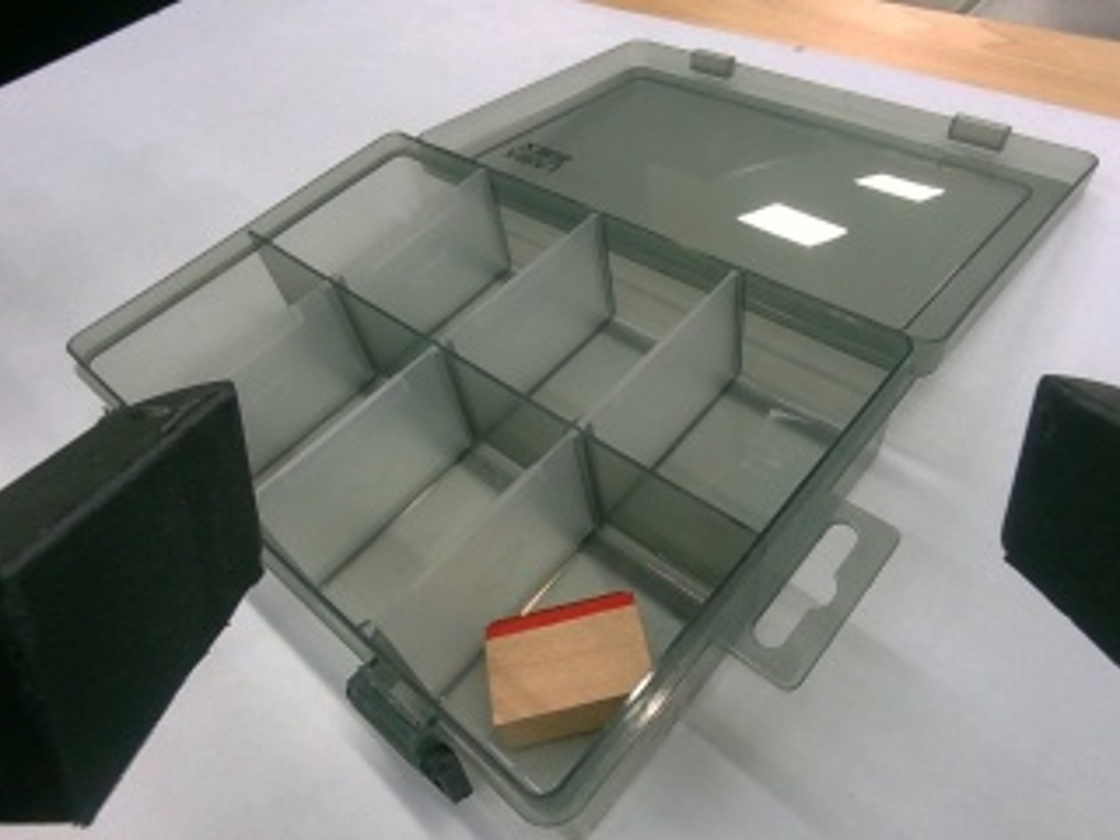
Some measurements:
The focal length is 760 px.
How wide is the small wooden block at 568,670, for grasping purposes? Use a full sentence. From the image, the width of the small wooden block at 568,670 is estimated at 35 mm.
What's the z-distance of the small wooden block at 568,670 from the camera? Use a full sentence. The z-distance from the camera to the small wooden block at 568,670 is 164 mm.
